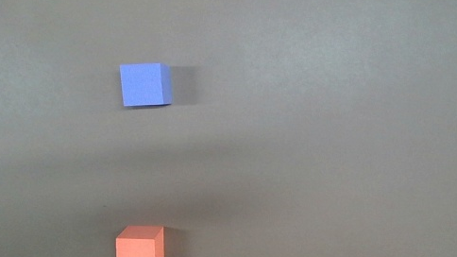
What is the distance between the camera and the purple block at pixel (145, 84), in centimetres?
52.9 centimeters
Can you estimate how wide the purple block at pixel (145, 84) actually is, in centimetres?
7.4 centimeters
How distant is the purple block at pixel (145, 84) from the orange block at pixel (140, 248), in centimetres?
25.4 centimeters
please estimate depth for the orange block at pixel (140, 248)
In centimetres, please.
57.2 centimeters
